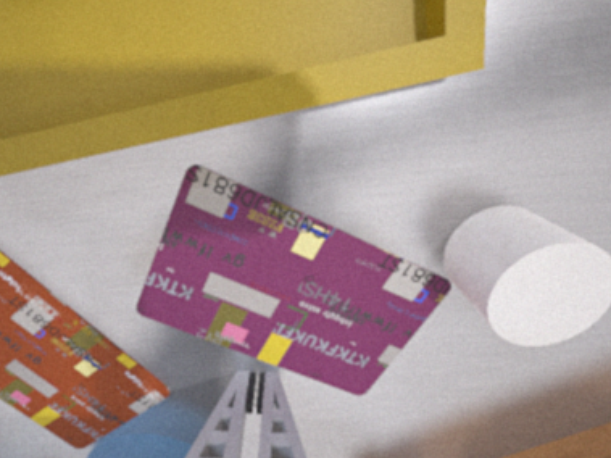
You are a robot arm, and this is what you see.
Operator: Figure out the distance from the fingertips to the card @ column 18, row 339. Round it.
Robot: 8 cm
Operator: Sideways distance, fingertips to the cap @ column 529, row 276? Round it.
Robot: right: 6 cm
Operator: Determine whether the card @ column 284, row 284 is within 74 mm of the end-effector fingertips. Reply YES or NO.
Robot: YES
